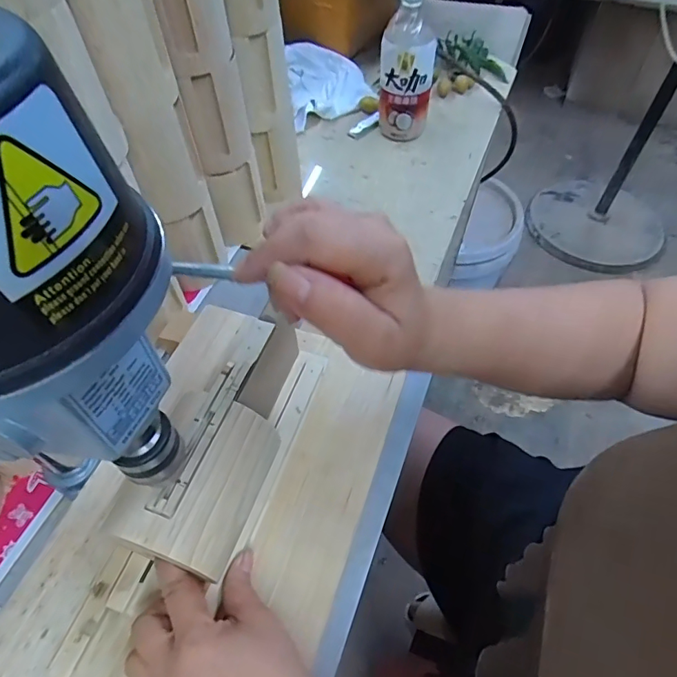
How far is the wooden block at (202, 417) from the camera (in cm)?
30.3
